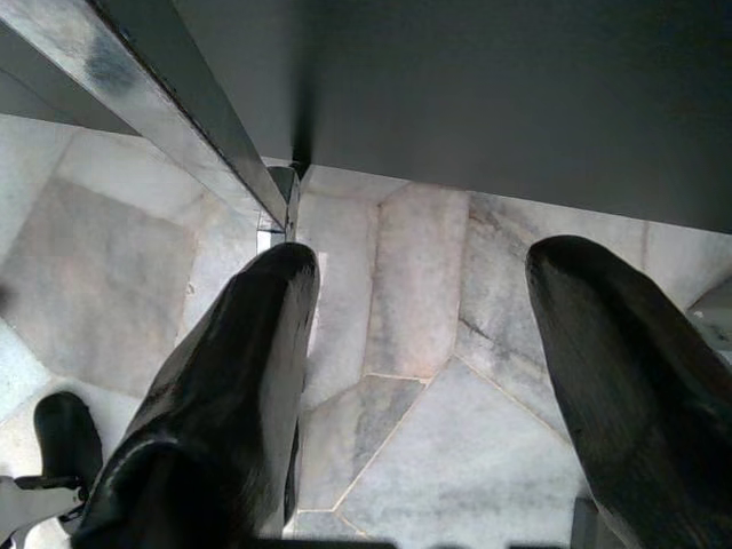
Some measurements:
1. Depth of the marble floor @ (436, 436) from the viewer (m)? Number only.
0.666
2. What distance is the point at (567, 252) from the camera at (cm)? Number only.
8.8
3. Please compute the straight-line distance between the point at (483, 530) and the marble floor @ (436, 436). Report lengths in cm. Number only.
15.0
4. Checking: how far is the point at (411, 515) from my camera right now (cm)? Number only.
65.7
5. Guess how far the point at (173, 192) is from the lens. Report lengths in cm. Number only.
67.4
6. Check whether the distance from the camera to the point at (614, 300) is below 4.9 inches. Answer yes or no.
Yes
